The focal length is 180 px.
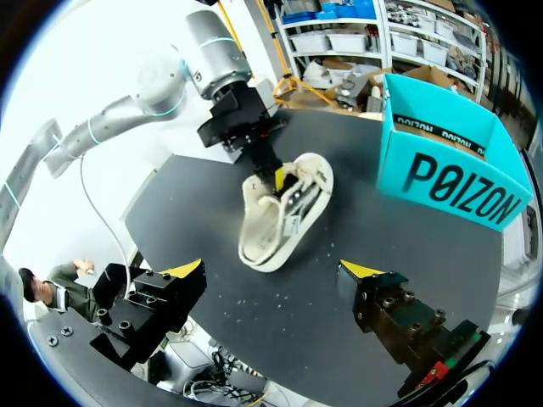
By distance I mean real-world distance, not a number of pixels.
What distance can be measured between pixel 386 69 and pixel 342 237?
1872 mm

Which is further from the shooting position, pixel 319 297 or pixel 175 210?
pixel 175 210

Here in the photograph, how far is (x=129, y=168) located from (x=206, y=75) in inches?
55.93

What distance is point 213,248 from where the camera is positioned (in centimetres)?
36.8

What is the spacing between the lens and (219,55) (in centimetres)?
19.0

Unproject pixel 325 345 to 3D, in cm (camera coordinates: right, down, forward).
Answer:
(8.3, 22.8, 20.6)

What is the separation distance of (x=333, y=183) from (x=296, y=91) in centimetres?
231.6

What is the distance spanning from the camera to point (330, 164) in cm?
39.5

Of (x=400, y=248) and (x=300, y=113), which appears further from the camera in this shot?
(x=300, y=113)

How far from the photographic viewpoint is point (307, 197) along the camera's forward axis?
29.5 centimetres

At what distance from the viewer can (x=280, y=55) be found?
1575 millimetres

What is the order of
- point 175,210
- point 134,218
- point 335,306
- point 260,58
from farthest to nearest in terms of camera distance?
point 260,58 > point 134,218 > point 175,210 > point 335,306

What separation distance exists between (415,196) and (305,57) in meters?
2.611

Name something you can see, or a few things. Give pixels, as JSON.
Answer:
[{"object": "shoe", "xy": [272, 225]}]

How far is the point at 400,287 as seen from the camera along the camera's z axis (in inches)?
2.47

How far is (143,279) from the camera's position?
0.064 meters

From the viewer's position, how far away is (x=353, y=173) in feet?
1.191

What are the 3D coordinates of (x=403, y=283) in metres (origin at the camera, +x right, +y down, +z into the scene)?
(0.064, 0.040, 0.064)
